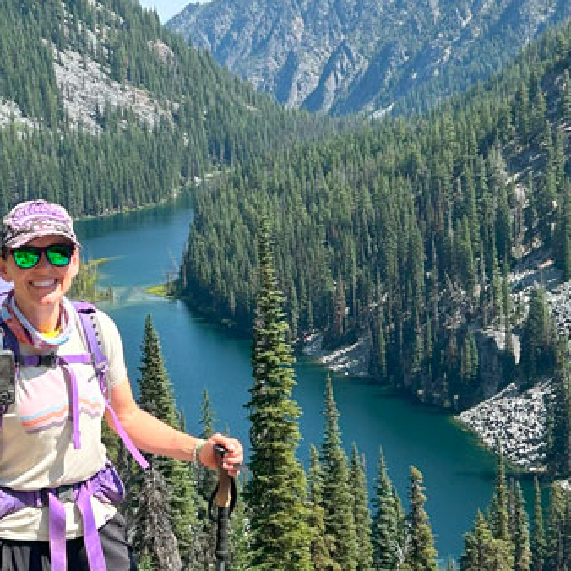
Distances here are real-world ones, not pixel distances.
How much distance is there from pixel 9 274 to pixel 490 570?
56533 millimetres

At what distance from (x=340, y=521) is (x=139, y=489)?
36.6ft

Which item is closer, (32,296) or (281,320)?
(32,296)

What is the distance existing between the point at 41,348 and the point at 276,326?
29.2 metres

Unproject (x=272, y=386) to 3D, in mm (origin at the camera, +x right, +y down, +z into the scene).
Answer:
(-534, 3872, 32879)

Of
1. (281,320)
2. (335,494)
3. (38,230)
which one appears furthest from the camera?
(335,494)

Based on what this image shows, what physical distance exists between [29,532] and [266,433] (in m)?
28.9

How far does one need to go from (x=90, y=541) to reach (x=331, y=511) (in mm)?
44546

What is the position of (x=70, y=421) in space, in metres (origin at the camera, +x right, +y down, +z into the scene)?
(-1.20, 0.76, 4.71)

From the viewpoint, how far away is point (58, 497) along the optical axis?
470 cm

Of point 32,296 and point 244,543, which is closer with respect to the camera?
point 32,296

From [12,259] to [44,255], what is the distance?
0.17 metres

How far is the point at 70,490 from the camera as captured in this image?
476 centimetres

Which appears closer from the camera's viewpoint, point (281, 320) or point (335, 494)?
point (281, 320)

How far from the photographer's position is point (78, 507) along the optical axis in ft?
15.5

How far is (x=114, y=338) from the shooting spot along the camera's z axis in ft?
17.1

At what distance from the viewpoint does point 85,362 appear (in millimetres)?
4837

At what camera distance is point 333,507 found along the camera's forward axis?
4777cm

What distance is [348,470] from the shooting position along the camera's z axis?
55.7 metres

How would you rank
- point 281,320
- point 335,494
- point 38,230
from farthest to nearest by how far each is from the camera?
point 335,494 → point 281,320 → point 38,230

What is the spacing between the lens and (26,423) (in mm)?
4533

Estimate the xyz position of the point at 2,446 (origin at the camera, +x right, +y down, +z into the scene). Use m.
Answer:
(-1.53, 0.88, 4.54)

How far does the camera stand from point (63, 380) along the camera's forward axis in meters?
4.70
